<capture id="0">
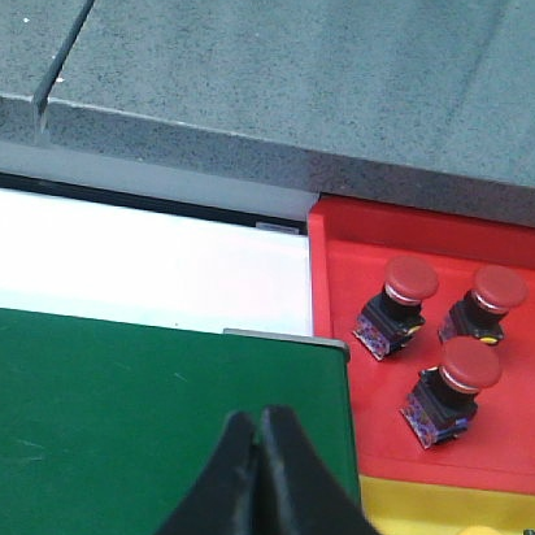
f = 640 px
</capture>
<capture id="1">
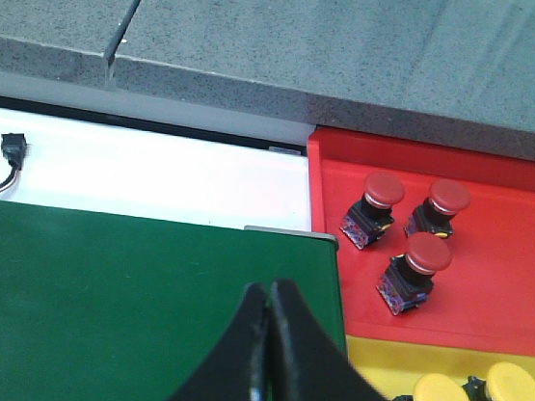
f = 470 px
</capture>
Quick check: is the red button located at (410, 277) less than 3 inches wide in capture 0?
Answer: yes
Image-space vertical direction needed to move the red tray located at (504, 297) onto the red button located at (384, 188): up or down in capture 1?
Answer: up
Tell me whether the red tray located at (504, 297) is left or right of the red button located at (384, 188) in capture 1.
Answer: right
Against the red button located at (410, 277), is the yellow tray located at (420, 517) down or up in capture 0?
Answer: down
